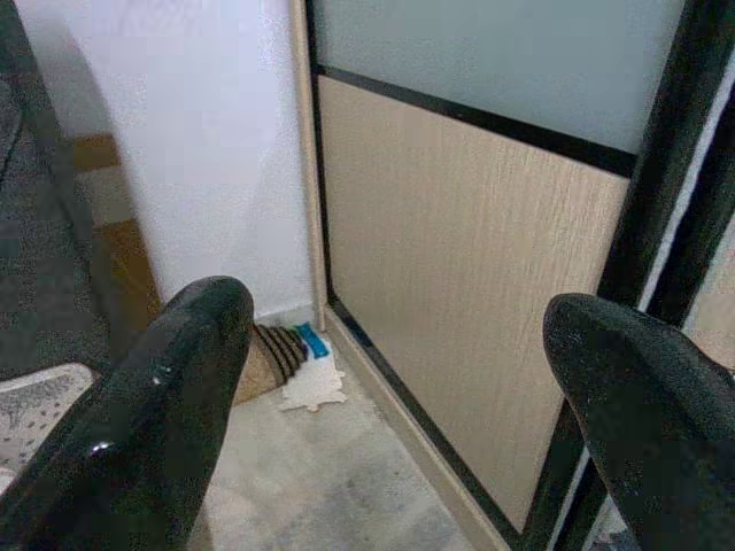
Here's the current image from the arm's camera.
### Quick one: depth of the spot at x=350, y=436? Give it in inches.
41.7

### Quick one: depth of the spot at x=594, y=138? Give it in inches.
17.4

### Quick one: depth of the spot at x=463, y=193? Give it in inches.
25.3

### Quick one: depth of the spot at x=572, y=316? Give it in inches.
3.6

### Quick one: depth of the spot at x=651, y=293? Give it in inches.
16.8

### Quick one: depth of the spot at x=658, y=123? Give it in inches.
14.7

